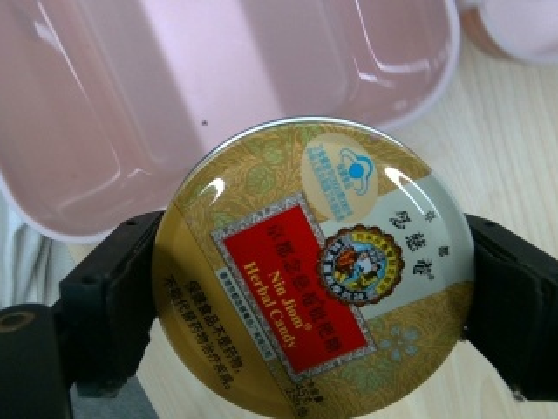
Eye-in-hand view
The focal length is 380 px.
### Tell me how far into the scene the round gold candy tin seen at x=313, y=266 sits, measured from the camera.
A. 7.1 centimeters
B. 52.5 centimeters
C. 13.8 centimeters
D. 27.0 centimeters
A. 7.1 centimeters

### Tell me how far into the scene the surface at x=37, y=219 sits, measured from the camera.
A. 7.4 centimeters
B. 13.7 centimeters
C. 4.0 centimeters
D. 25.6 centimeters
D. 25.6 centimeters

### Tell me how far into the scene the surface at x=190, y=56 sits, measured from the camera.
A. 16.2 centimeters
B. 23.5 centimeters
B. 23.5 centimeters

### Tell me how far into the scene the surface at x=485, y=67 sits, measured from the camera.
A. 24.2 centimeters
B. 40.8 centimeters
A. 24.2 centimeters

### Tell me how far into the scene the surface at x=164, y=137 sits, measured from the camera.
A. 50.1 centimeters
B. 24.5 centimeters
B. 24.5 centimeters

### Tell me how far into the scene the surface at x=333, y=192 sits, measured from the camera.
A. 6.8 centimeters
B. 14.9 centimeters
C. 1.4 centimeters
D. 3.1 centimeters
A. 6.8 centimeters

